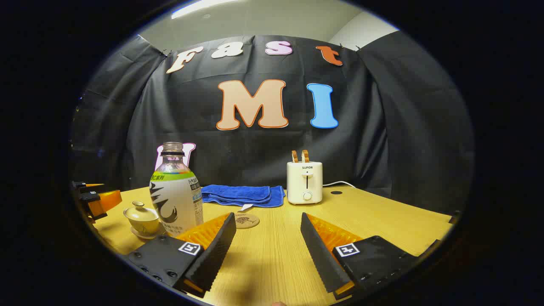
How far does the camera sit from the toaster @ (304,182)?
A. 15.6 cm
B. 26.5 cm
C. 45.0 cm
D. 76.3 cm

C

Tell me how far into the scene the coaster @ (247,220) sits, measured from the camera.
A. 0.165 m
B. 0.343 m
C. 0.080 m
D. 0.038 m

B

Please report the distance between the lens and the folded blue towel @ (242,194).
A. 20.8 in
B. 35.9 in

A

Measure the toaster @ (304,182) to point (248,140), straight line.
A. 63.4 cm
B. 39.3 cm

B

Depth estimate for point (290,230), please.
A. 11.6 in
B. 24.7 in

A

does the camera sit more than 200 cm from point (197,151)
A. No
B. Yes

A

